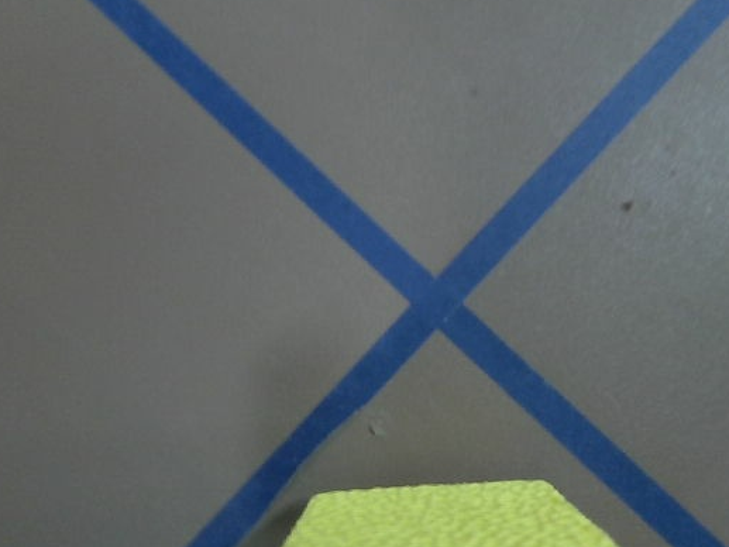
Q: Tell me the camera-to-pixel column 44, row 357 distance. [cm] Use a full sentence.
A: The camera is separated from pixel column 44, row 357 by 18.8cm.
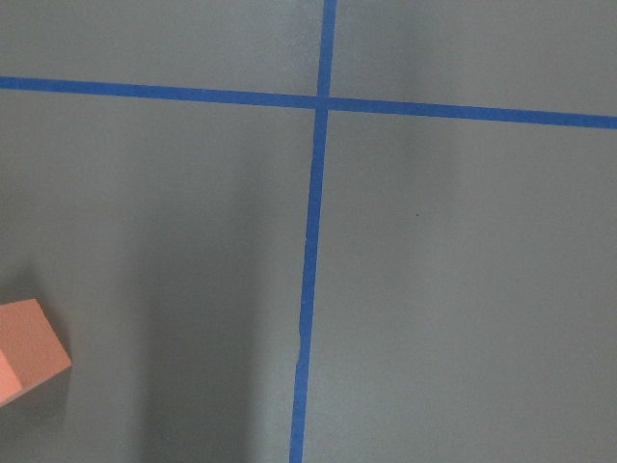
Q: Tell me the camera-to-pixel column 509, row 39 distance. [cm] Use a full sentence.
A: The camera is separated from pixel column 509, row 39 by 35.6cm.
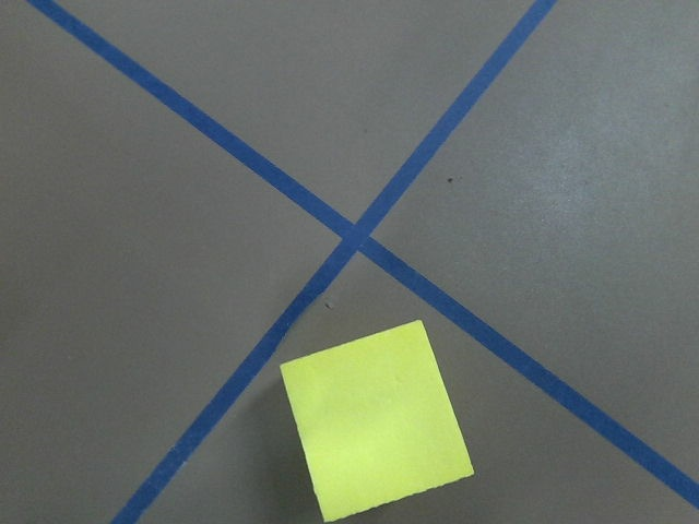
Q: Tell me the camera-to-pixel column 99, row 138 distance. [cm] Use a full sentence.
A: The camera is separated from pixel column 99, row 138 by 28.4cm.
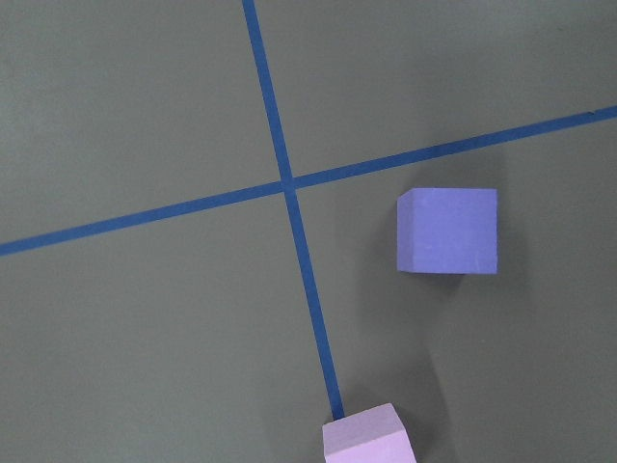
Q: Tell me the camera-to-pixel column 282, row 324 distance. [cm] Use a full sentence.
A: The camera is separated from pixel column 282, row 324 by 37.5cm.
